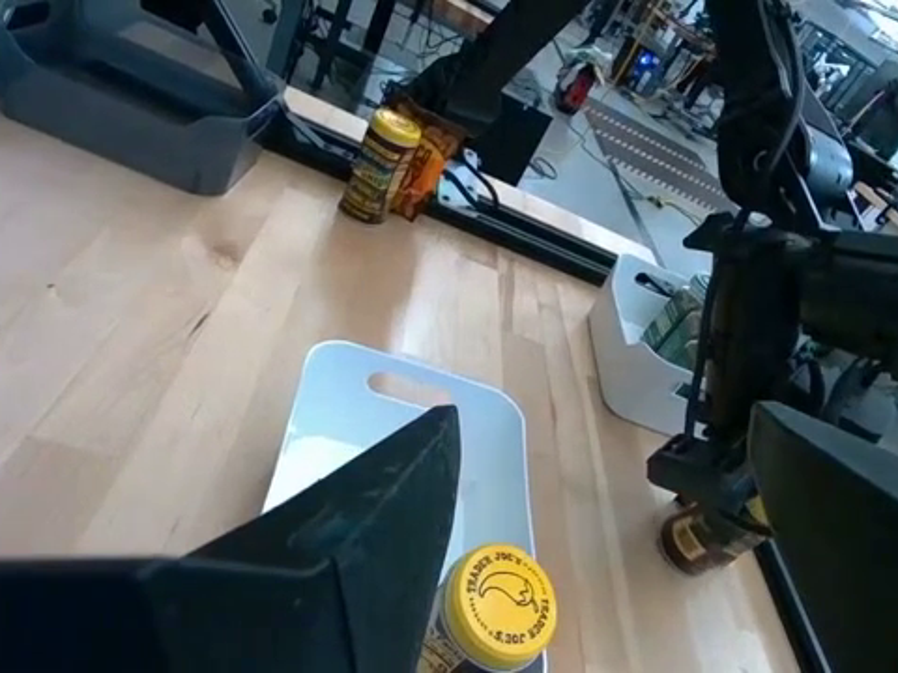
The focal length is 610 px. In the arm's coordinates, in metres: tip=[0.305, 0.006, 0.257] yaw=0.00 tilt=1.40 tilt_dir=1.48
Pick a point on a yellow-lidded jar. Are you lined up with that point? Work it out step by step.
Yellow-lidded jar: pixel (492, 627)
Spot straight below the gripper: below the image
Gap right in the image ≈ 0.044 m
Gap up in the image ≈ 0.059 m
Image right, in the arm's axes = (cos(yaw), sin(yaw)) = (cos(0.00), sin(0.00)) = (1.000, 0.000)
Image up, in the arm's axes = (-sin(yaw), cos(yaw)) = (0.000, 1.000)
Move = gap right · image right + gap up · image up = 0.044 · (1.000, 0.000) + 0.059 · (0.000, 1.000) = (0.044, 0.059) m
Target = tip + move = (0.305, 0.006) + (0.044, 0.059) = (0.349, 0.065) m
Distance to move = √(0.044² + 0.059²) = 0.074 m
Lined up (within 0.02 m)? 0.074 ≥ 0.02, so no
